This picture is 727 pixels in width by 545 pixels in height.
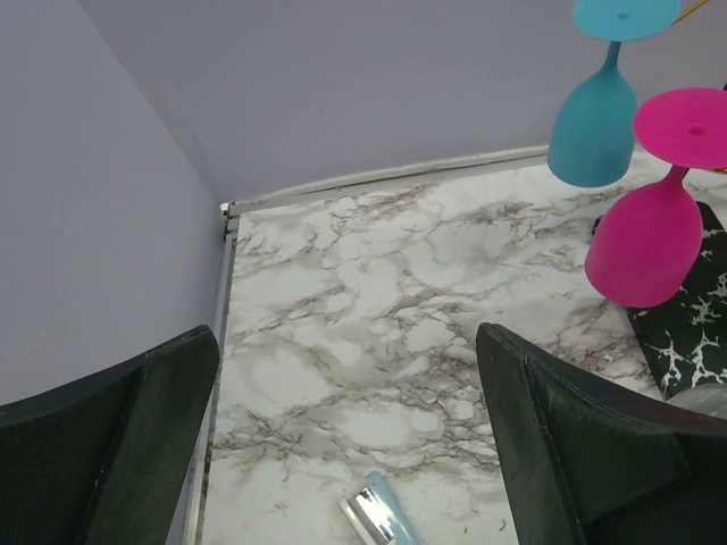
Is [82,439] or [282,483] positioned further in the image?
[282,483]

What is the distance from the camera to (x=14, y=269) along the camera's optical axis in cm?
34.9

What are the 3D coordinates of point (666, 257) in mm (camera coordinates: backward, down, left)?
(-347, -17, -235)

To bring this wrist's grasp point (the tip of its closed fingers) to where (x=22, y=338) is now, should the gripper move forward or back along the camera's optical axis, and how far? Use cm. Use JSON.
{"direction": "forward", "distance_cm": 19.8}

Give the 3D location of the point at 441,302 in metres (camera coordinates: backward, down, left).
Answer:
(-0.564, 0.030, -0.093)

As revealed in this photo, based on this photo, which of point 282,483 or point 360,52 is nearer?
point 282,483

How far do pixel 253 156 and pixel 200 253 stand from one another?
6.57 inches

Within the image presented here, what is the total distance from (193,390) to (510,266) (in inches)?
19.99

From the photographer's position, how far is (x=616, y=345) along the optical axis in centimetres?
49.8

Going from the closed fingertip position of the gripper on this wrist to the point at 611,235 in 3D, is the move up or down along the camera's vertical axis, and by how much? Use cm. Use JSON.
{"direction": "up", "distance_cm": 5.4}

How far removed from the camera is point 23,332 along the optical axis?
34.9 centimetres

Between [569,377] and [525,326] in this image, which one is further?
[525,326]

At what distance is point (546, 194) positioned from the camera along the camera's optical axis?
626 mm

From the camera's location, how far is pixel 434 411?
1.622ft

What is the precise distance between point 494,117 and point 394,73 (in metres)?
0.166

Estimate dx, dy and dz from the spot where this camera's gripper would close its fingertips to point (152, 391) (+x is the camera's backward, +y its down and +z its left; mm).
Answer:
(45, 8, 43)

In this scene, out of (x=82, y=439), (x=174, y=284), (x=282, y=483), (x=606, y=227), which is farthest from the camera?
(x=174, y=284)

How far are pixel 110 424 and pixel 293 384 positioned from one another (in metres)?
0.465

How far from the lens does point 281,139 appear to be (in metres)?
0.649

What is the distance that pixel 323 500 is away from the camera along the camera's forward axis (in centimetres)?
46.6

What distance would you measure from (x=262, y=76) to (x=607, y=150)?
0.414 metres

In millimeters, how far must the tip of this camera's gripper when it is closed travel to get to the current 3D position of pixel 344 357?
406

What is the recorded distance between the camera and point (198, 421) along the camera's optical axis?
131mm

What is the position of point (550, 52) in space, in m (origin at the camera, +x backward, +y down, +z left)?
(-0.563, -0.288, -0.233)

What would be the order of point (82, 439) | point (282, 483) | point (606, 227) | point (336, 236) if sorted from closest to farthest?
point (82, 439) → point (606, 227) → point (282, 483) → point (336, 236)

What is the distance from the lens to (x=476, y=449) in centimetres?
46.6
